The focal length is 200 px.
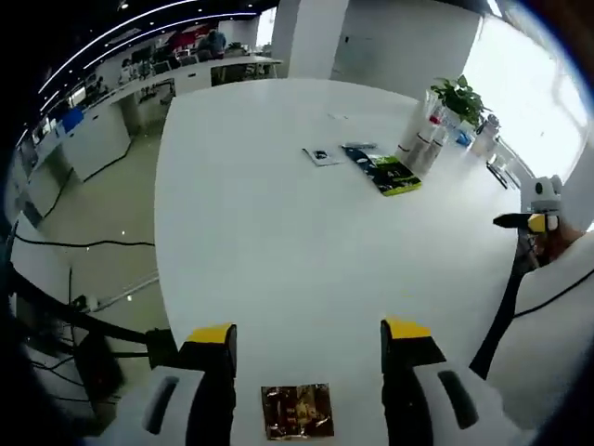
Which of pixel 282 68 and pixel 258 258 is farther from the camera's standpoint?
pixel 282 68

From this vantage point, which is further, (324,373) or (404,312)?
(404,312)

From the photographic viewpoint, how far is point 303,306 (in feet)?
0.624

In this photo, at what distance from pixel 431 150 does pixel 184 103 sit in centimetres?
79.3

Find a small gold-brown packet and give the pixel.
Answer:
(297, 411)

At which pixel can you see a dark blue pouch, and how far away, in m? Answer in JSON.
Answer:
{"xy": [359, 156], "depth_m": 0.353}

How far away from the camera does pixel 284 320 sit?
0.589 feet

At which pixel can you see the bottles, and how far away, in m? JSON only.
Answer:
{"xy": [422, 144], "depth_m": 0.306}

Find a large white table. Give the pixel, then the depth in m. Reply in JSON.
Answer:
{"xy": [278, 233], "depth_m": 0.236}

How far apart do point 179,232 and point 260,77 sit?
3266 millimetres

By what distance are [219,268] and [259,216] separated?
3.36 inches

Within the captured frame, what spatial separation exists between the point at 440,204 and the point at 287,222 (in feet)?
0.995

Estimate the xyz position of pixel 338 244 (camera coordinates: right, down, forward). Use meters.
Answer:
(0.040, 0.011, 0.237)

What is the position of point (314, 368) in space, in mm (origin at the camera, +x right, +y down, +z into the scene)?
(8, 125, 155)

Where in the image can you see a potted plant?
(459, 97)

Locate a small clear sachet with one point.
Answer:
[319, 155]

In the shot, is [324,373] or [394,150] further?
[394,150]

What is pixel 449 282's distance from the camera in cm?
22.5

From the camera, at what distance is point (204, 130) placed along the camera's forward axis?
0.366 m

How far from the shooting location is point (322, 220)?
25.5 cm

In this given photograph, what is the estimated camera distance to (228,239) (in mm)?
222

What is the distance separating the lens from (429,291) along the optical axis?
0.701 ft

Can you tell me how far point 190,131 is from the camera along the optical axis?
0.363 meters
